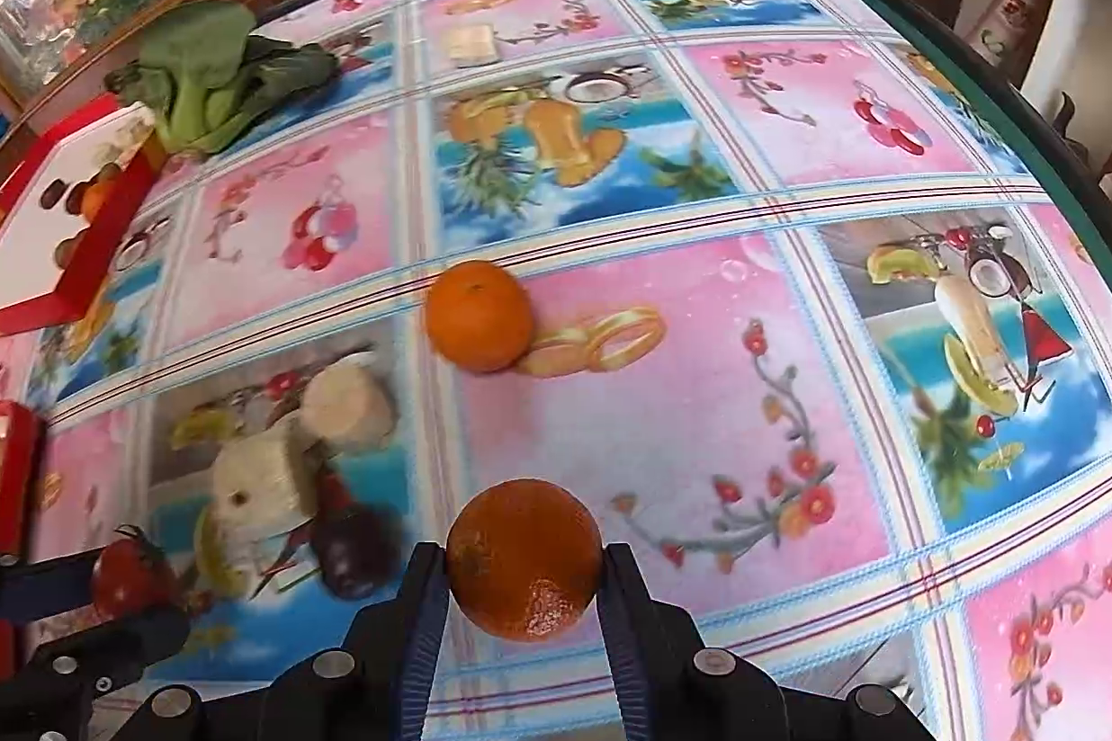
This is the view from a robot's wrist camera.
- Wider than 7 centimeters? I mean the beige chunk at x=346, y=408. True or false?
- False
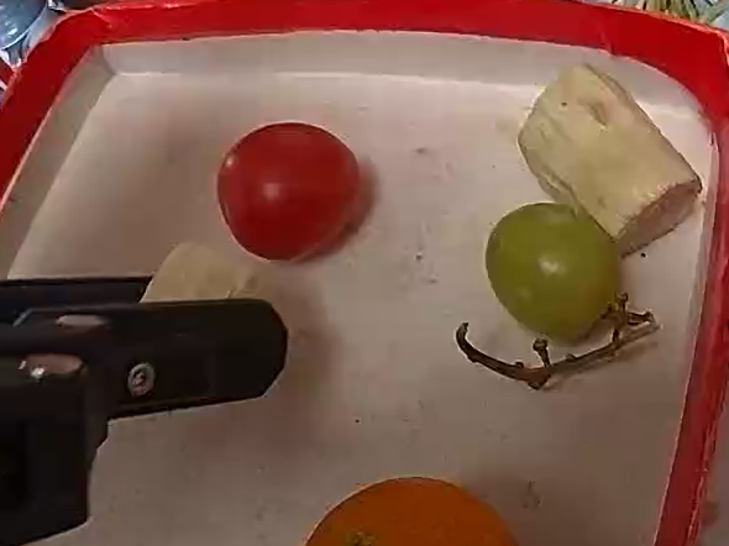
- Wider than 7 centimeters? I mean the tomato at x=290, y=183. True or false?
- False
